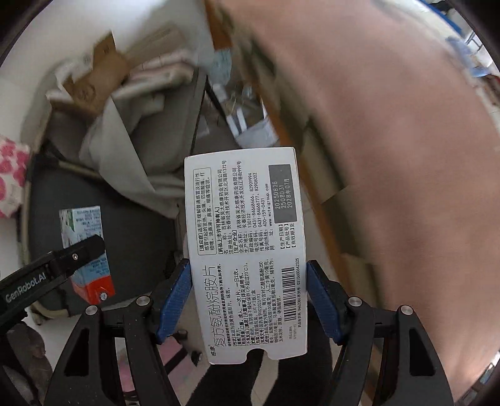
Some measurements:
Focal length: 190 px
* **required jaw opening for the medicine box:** 6.8 cm
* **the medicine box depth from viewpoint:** 10.8 cm
